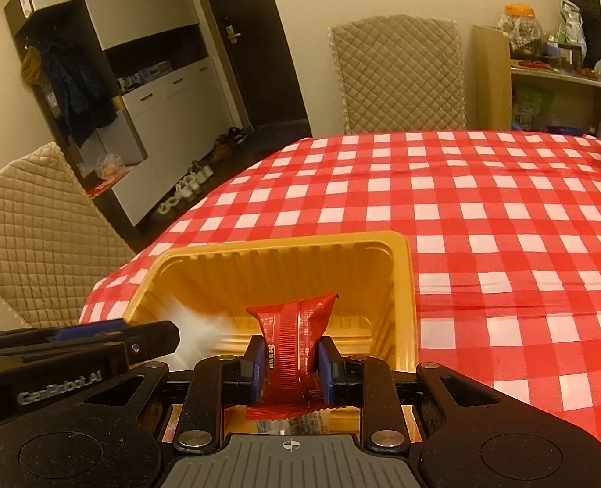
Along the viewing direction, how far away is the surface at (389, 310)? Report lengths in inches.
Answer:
I'd estimate 7.7 in.
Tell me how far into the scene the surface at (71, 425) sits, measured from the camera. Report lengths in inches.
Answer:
That's 1.9 in.
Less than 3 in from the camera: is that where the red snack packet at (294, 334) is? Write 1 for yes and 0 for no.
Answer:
0
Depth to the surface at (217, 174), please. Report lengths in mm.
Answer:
Estimated at 2509 mm.
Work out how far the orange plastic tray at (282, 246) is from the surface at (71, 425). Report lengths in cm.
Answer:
~20.5 cm
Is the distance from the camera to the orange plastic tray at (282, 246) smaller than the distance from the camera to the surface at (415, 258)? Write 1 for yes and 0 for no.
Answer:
1
